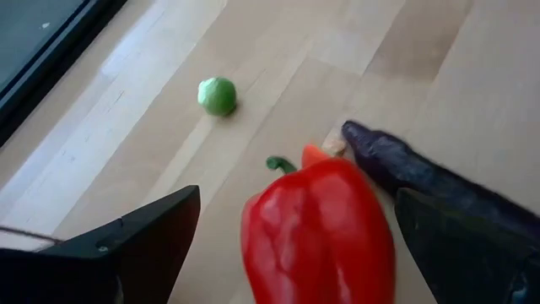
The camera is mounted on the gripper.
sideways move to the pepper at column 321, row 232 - 1.0 cm right.
